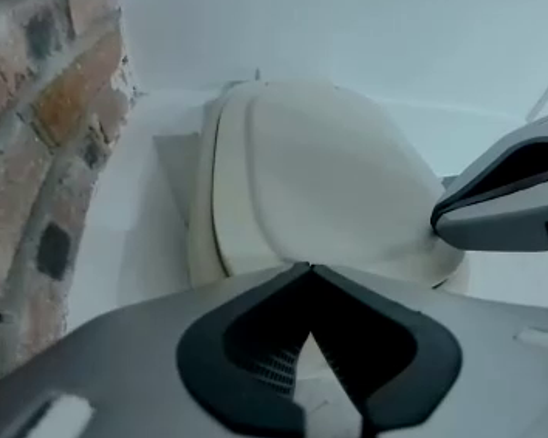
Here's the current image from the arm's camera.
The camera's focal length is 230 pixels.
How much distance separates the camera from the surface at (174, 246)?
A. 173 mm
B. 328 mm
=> B. 328 mm
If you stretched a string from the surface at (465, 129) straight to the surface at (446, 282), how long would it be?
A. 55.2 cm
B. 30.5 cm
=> A. 55.2 cm
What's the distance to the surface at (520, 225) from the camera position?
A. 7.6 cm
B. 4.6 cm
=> A. 7.6 cm
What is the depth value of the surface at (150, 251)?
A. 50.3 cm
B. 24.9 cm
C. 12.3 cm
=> B. 24.9 cm
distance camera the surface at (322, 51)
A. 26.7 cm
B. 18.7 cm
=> A. 26.7 cm
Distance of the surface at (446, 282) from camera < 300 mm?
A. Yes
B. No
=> A. Yes
